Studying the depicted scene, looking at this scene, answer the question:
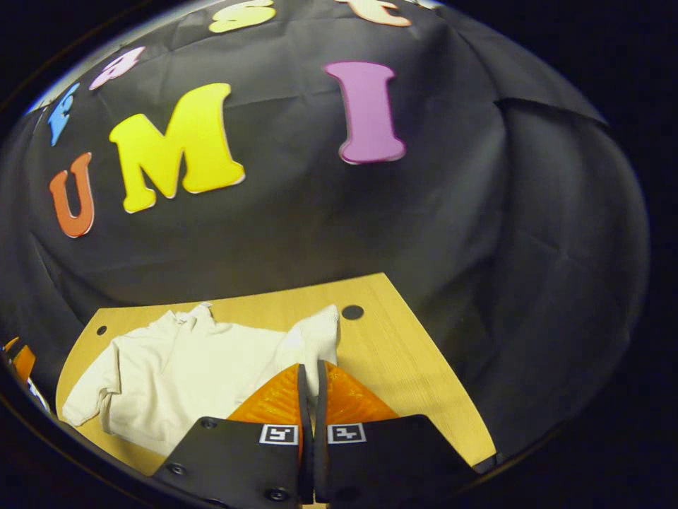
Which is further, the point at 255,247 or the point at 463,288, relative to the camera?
the point at 463,288

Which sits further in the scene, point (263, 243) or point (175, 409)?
point (263, 243)

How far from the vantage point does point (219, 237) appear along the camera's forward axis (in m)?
0.520

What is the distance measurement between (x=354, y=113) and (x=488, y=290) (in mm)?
719

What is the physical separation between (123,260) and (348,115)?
79.6 cm

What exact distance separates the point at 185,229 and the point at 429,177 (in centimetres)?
66.0

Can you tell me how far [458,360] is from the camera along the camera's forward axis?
0.764 metres

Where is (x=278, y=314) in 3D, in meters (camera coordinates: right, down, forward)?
(-0.156, 0.178, 0.558)

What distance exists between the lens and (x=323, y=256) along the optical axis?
0.617 m

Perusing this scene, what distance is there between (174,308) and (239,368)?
403 millimetres

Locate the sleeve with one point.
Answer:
[311,339]

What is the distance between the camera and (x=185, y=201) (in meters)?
0.448

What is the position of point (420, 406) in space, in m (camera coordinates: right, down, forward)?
(0.158, 0.303, 0.299)

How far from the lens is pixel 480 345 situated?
2.130ft

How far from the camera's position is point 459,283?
690 millimetres

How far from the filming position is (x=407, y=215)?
1.935 ft

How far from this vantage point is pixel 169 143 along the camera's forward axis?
358mm

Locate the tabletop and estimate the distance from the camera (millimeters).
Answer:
(402, 367), 389 millimeters

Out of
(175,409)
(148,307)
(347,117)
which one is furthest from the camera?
(148,307)
